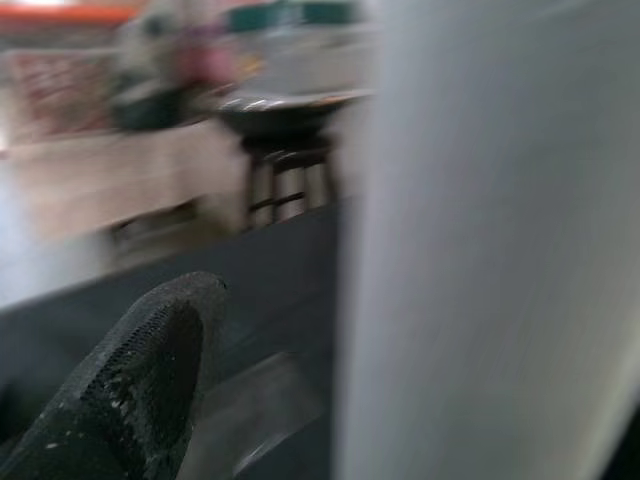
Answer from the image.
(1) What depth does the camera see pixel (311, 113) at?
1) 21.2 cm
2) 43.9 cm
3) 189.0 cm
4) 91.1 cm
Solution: 4) 91.1 cm
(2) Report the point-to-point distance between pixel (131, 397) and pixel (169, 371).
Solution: 0.8 cm
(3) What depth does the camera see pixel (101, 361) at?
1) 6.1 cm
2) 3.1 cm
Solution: 1) 6.1 cm
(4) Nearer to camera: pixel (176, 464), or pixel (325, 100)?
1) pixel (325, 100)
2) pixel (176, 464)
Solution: 2) pixel (176, 464)
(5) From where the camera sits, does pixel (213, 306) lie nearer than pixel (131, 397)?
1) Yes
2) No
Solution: 2) No
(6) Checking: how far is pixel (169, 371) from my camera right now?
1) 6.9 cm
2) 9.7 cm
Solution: 1) 6.9 cm
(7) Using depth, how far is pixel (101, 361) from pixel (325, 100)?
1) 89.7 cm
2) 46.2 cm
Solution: 1) 89.7 cm
